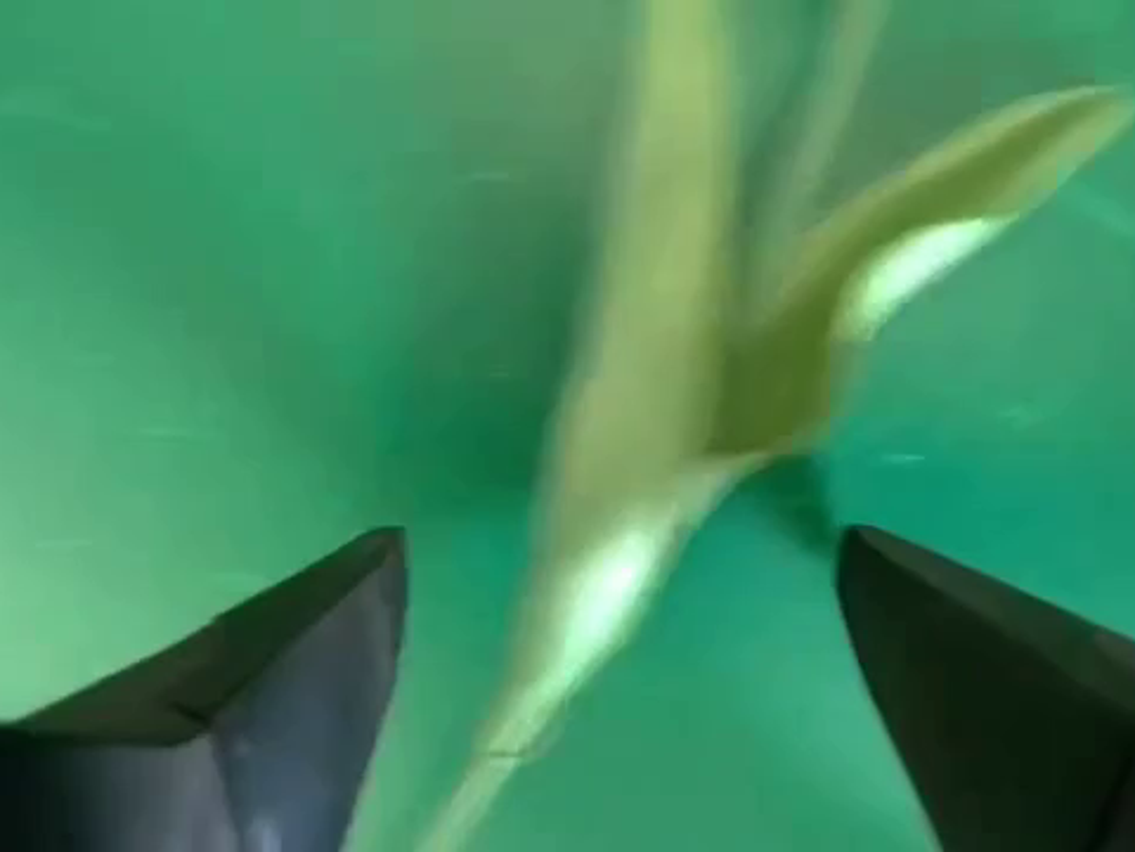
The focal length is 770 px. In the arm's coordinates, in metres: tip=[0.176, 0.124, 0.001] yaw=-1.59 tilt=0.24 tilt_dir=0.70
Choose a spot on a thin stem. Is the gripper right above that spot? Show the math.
Thin stem: at (623, 545)
Spot straight below the gripper: (633, 551)
Error right in the picture ≈ -0.001 m
Error up in the picture ≈ 0.002 m
Picture right, in the arm's axes = (cos(yaw), sin(yaw)) = (cos(-1.59), sin(-1.59)) = (-0.019, -1.000)
Picture up, in the arm's axes = (-sin(yaw), cos(yaw)) = (1.000, -0.019)
Move = error right × picture right + error up × picture up = -0.001 × (-0.019, -1.000) + 0.002 × (1.000, -0.019) = (0.002, 0.001) m
Target = tip + move = (0.176, 0.124) + (0.002, 0.001) = (0.178, 0.125) m
Length of the move = √(0.002² + 0.001²) = 0.002 m
Lined up (within 0.02 m)? 0.002 < 0.02, so yes
